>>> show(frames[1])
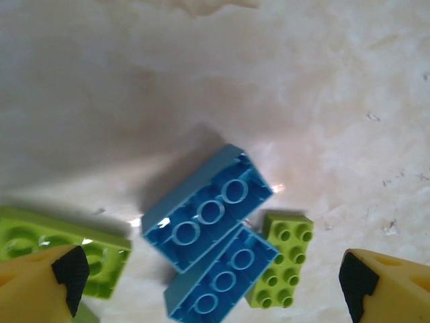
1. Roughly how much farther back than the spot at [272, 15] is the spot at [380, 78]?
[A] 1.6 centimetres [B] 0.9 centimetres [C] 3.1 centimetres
C
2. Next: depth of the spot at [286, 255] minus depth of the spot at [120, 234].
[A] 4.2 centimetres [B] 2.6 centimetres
B
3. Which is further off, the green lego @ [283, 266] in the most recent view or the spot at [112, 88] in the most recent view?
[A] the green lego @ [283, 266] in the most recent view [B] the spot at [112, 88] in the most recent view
A
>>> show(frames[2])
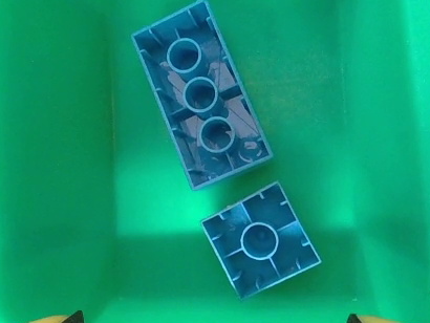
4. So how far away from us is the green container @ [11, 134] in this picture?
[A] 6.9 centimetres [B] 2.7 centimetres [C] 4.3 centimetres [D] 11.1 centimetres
D
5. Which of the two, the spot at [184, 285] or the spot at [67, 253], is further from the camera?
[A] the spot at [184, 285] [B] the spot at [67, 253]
A
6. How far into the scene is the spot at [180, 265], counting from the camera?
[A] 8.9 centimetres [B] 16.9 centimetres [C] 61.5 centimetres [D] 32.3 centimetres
B
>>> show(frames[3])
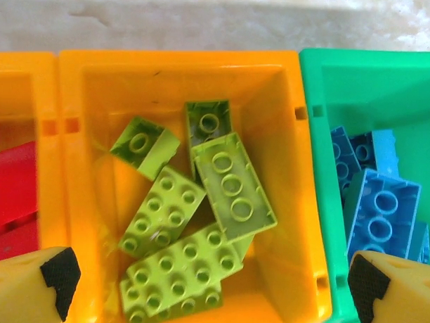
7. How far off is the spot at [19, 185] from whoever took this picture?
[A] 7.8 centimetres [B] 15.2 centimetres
B
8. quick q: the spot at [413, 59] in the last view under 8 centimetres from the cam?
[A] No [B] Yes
A
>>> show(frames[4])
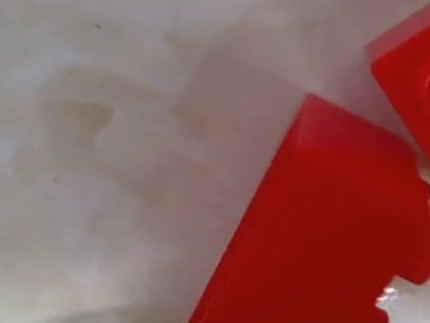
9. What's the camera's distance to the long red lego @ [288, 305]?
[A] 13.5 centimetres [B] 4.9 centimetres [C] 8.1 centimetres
C
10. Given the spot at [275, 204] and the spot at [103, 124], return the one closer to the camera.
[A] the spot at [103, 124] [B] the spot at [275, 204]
B
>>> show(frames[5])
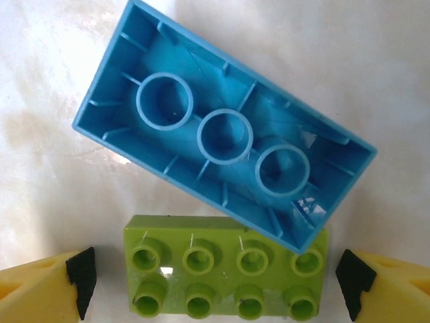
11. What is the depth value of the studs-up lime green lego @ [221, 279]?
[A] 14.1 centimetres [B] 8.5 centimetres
B
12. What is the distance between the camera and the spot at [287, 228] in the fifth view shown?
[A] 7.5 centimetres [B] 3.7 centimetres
A
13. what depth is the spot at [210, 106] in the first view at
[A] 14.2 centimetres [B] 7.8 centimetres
A
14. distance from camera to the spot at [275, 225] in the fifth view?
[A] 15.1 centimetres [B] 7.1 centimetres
B
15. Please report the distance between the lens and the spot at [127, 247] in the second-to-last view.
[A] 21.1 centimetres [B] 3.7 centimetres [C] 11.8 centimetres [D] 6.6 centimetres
C
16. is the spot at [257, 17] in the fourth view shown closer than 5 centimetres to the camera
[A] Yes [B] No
B
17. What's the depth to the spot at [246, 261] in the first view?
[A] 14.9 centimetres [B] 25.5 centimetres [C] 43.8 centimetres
A
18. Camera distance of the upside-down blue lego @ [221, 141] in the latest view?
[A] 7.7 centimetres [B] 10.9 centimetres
A
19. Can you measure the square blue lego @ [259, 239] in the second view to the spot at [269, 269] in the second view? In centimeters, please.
1.2 centimetres
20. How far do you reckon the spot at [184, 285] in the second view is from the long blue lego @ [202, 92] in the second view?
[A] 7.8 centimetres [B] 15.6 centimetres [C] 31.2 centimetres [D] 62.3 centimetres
A
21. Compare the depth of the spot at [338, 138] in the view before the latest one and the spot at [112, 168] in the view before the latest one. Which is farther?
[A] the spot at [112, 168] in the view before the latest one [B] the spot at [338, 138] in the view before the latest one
A
